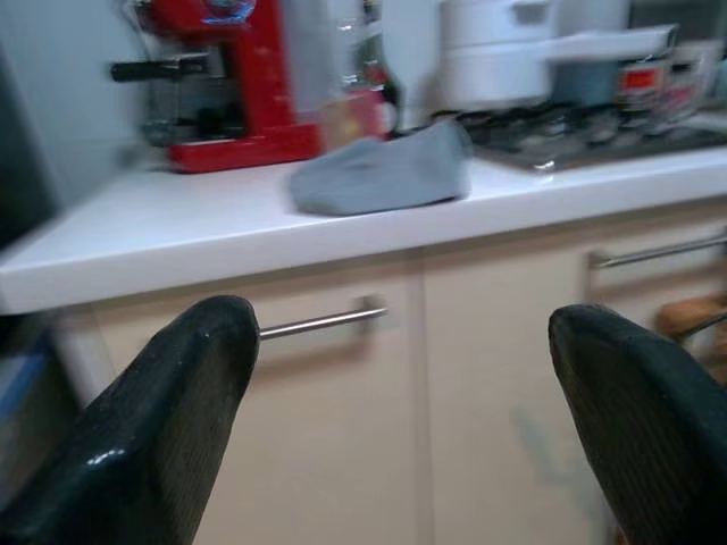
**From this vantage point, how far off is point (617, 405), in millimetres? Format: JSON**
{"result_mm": 76}

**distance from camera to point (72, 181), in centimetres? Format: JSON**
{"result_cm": 85.6}

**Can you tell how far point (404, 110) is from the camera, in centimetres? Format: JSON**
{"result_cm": 83.2}

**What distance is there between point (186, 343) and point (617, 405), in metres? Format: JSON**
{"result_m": 0.071}

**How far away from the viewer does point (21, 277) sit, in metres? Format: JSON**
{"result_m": 0.323}

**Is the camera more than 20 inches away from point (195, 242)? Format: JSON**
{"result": false}

